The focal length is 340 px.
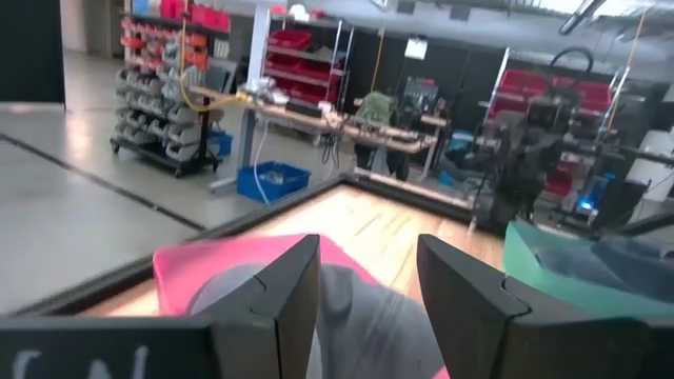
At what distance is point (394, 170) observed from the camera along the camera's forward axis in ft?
10.652

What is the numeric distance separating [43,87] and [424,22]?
4376 mm

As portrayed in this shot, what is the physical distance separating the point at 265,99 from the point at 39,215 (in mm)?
1536

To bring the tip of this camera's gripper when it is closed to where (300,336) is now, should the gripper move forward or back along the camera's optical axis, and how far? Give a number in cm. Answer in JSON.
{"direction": "back", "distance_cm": 3.3}

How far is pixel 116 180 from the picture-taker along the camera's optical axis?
8.550ft

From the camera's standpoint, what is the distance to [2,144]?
2782 mm

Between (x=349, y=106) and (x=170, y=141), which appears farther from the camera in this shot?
(x=349, y=106)

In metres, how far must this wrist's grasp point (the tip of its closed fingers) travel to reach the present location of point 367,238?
0.480

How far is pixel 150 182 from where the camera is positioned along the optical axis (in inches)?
106.08

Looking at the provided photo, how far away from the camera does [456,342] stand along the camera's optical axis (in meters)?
0.079

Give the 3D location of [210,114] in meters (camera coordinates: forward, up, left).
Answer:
(2.936, 0.682, 1.122)

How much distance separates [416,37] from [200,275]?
4.640m

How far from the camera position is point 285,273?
7.8cm

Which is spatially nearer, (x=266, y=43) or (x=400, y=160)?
(x=400, y=160)

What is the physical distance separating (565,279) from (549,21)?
4.910m

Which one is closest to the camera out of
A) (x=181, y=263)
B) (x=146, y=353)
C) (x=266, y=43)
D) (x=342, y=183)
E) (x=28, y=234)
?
(x=146, y=353)

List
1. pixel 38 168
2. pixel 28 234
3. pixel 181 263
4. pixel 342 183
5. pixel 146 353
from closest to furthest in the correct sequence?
pixel 146 353 < pixel 181 263 < pixel 342 183 < pixel 28 234 < pixel 38 168

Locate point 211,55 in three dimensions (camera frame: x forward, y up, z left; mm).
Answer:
(2684, 1092, 1020)

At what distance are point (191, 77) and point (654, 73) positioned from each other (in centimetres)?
487.4

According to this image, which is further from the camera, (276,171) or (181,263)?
(276,171)

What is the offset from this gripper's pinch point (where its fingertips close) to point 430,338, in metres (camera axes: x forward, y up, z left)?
(0.134, -0.085, -0.055)

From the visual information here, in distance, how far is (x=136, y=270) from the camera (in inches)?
14.27

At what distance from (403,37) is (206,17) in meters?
2.510

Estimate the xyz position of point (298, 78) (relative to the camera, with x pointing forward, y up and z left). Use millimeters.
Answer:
(4210, 1419, 512)

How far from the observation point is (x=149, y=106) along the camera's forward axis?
280.5cm

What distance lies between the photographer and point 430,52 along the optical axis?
4.174 meters

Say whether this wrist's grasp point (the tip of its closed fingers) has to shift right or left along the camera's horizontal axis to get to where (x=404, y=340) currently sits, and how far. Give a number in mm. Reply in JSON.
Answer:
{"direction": "right", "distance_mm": 35}
